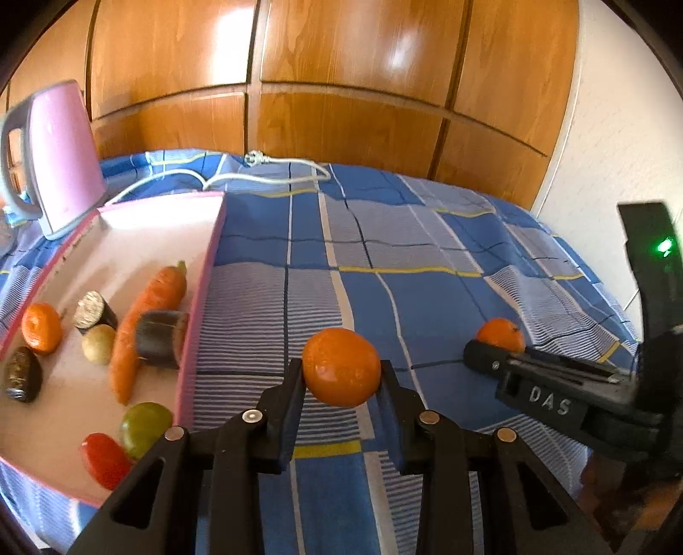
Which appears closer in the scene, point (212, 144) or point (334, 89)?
point (334, 89)

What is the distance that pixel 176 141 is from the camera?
370 millimetres

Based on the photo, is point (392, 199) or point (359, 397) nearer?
point (359, 397)

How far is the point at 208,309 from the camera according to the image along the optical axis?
175 mm

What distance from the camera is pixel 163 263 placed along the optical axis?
7.86 inches

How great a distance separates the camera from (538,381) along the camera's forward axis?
7.6cm

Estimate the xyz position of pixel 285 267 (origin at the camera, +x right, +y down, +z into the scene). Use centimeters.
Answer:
(-4.7, -2.6, 22.5)

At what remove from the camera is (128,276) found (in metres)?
0.181

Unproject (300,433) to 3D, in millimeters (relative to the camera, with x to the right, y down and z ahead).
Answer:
(-20, 70, 121)

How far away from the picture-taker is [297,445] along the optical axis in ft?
0.382

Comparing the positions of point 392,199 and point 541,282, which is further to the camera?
point 392,199

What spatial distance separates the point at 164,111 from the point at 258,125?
0.663ft

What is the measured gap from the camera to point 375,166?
491 millimetres

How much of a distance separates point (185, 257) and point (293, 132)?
0.348 meters

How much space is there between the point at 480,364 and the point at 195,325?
0.593ft

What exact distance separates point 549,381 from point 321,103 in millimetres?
510

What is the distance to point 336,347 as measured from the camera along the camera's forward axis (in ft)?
0.349
